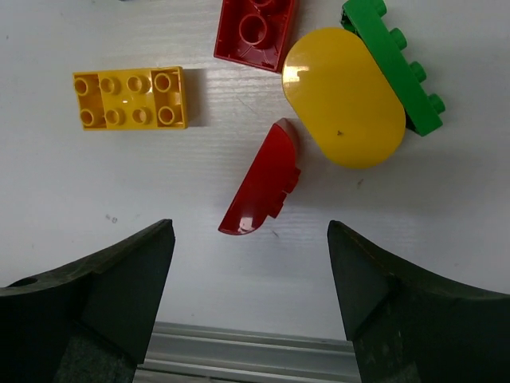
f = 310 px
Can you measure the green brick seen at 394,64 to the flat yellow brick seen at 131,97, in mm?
129 millimetres
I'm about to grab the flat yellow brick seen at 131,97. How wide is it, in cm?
3.1 centimetres
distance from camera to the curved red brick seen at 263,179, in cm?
15.0 centimetres
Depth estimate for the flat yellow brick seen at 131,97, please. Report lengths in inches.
6.5 inches
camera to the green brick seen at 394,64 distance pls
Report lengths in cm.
12.5 centimetres
